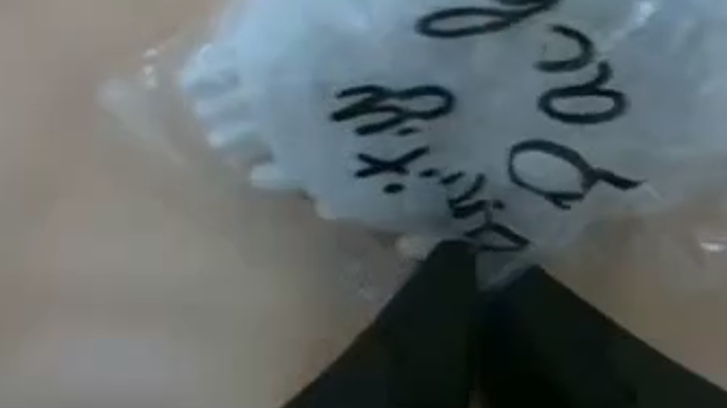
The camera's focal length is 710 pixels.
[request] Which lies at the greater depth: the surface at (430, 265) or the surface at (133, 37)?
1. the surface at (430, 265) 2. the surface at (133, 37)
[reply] 2
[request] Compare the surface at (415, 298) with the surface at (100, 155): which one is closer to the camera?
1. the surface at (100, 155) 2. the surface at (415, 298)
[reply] 2
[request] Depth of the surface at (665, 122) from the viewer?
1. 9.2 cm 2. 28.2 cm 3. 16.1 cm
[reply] 1
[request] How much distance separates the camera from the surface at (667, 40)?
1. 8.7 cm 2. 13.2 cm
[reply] 1
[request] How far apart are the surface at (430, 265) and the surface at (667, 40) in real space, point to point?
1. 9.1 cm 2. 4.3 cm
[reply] 2
